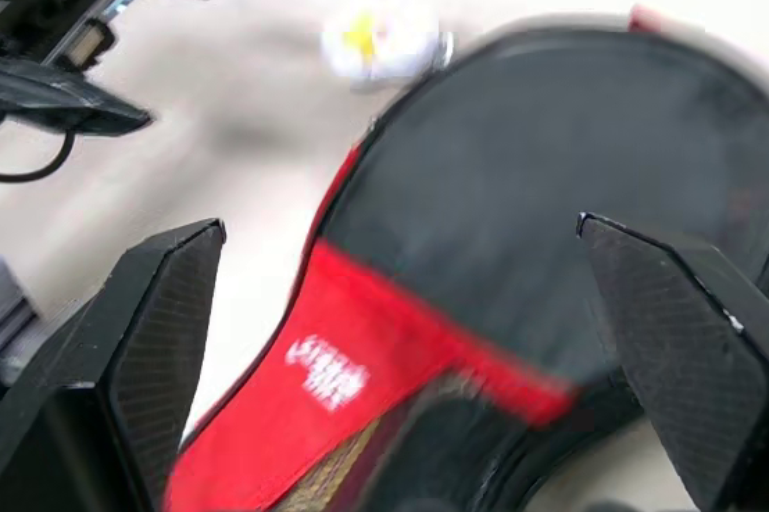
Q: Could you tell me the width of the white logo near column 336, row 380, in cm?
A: 1.9 cm
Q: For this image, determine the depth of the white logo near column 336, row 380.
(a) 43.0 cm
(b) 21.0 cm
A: b
